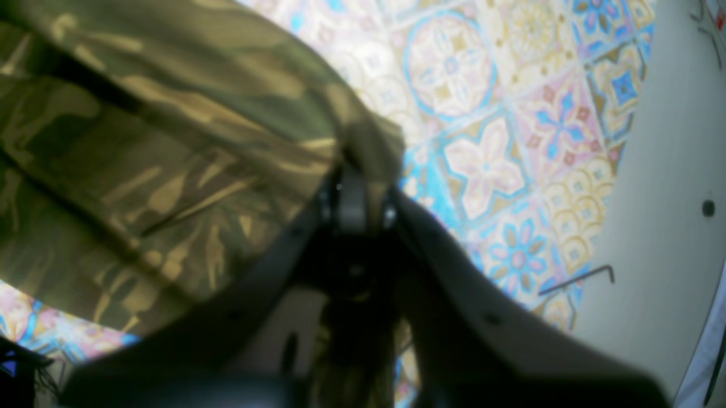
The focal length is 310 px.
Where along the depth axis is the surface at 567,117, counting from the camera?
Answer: about 29.5 centimeters
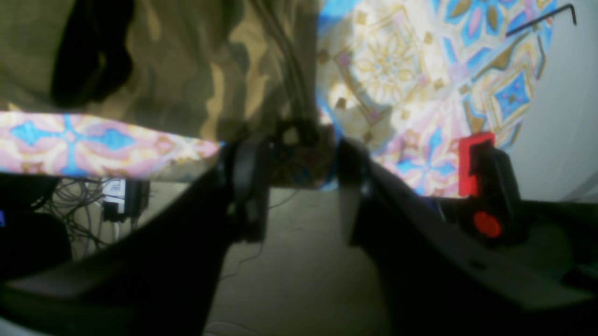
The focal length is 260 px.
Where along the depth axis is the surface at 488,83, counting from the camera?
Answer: about 19.9 centimeters
